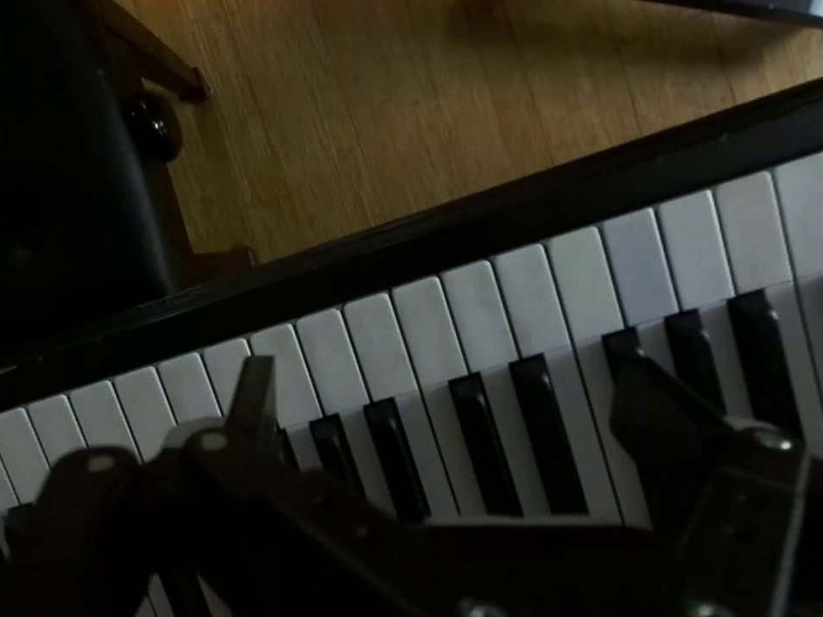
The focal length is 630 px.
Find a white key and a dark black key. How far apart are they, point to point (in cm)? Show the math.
White key: pixel (369, 311), depth ≈ 28.8 cm
Dark black key: pixel (529, 371), depth ≈ 28.1 cm
Gap in the image plane ≈ 7.6 cm
Depth gap = 28.8 - 28.1 = 0.7 cm
Distance = √(gap in the image plane² + depth gap²) = √(7.6² + 0.7²) = 7.6 cm
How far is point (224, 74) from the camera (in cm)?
103.4
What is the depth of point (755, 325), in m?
0.267
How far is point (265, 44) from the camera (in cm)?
102.0
